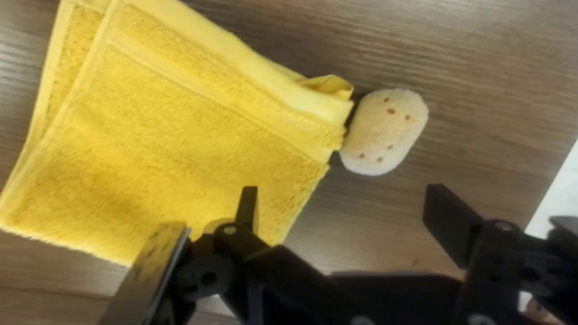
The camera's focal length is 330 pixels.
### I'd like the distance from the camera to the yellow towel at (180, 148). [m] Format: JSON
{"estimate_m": 0.213}

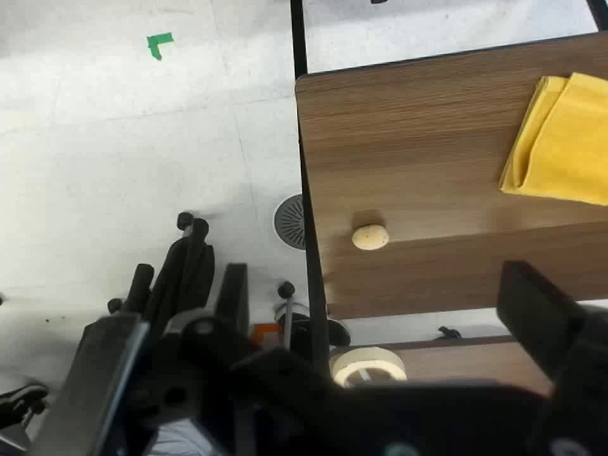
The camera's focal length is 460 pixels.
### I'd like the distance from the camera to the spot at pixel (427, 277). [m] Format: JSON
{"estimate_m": 0.810}

